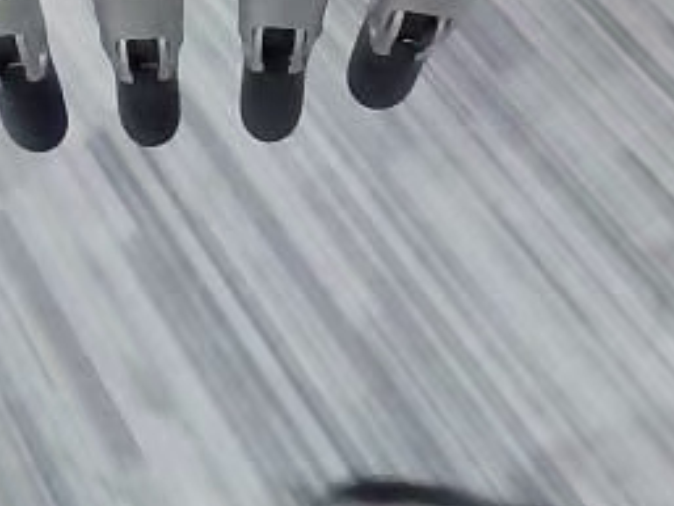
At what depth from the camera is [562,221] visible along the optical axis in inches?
26.37

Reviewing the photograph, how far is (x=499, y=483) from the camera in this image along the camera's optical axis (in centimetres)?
61.1

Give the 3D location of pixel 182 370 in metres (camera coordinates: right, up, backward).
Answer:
(-0.131, -0.101, -0.659)

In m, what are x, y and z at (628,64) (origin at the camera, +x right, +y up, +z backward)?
(0.229, 0.152, -0.706)

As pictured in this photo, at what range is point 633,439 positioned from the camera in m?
0.620

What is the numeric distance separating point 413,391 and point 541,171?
0.206 m

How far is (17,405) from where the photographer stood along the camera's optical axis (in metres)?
0.662

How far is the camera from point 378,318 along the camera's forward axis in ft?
2.156

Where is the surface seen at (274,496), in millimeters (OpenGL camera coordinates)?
(-51, -195, -628)

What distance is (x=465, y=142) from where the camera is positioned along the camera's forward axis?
69.3cm

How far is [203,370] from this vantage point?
25.92 inches

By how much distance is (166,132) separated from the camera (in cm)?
17.2

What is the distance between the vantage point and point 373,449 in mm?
629

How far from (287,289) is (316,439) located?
0.126 metres

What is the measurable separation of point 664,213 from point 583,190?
0.060 m

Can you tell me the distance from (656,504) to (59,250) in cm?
51.8

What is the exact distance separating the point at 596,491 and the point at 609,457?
2.6 cm

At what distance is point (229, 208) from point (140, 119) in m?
0.541
